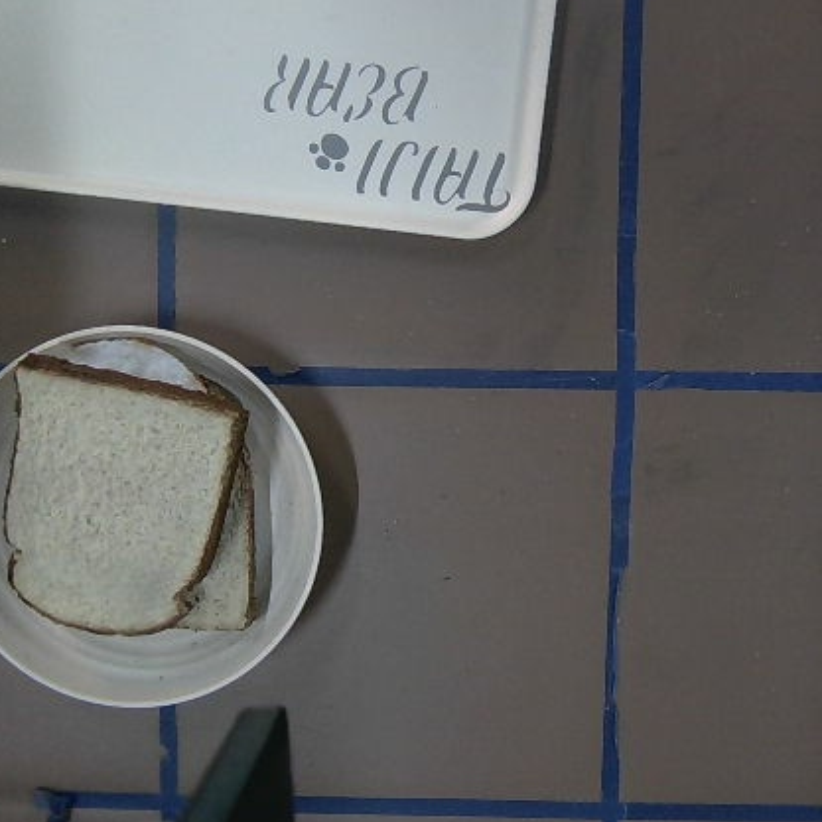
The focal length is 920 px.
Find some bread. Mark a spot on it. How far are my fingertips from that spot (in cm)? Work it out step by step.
Where the fingertips would meet: at (562, 722), depth ≈ 16.0 cm
Bread: at (125, 460), depth ≈ 44.7 cm
Ahead = object depth - fingertip depth = 44.7 - 16.0 = 28.7 cm
Right of the fingertips ≈ -19.2 cm
Down from the fingertips ≈ -2.5 cm
Distance = √(ahead² + right² + down²) = √(28.7² + (-19.2)² + (-2.5)²) = 34.6 cm
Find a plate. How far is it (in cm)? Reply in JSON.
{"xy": [172, 667], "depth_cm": 49.2}
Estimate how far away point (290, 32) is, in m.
0.474
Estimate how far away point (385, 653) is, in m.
0.500
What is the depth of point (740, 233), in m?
0.481
